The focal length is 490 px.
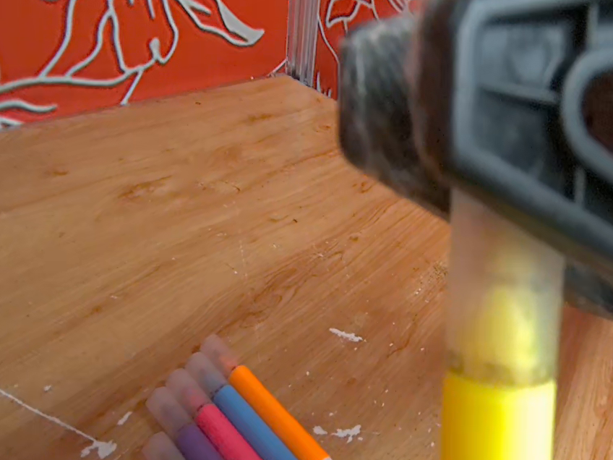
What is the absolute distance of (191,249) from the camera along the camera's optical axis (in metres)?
0.494

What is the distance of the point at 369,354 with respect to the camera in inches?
15.88

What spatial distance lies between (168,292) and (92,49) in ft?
1.177

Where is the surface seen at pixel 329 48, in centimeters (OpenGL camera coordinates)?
(5.0, 28.8, -89.1)

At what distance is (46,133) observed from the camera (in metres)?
0.626

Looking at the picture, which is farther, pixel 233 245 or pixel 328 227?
pixel 328 227

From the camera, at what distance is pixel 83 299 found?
439mm

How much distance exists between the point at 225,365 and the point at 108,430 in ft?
0.241

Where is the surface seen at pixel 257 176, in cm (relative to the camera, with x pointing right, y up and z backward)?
(-4.5, 5.4, -60.6)

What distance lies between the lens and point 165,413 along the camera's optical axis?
13.70 inches

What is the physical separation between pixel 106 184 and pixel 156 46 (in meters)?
0.251

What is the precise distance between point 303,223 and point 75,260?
0.624 ft

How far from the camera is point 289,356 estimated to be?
0.399m

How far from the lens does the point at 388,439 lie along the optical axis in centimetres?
34.1

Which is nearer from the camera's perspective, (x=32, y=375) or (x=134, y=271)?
(x=32, y=375)

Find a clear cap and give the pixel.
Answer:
(505, 299)

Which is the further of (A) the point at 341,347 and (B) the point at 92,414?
(A) the point at 341,347

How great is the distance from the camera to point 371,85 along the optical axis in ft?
0.204
